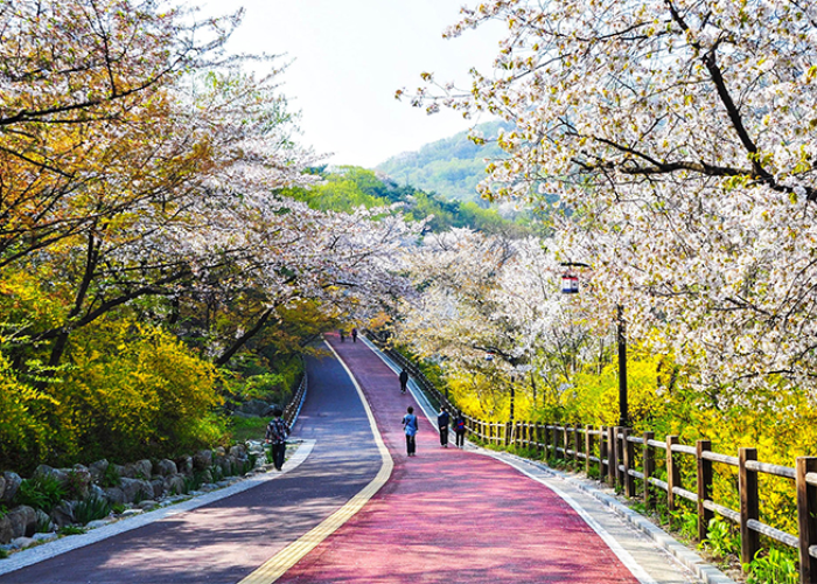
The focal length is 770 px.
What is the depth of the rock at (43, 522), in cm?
1028.9
